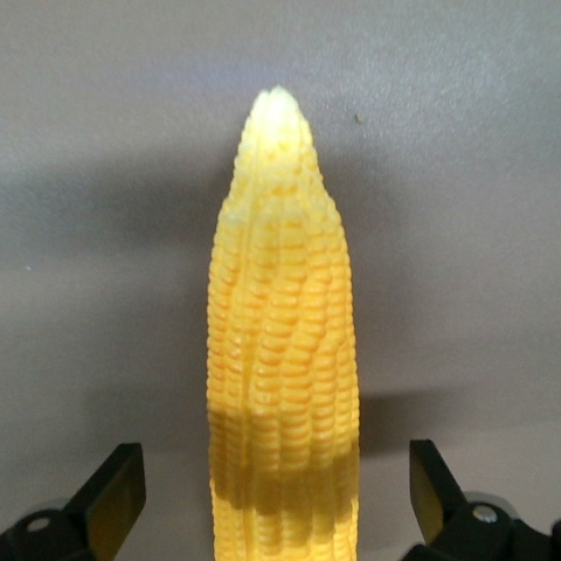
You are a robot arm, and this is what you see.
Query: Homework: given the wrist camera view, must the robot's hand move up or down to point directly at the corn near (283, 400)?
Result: Up, as the camera sees it.
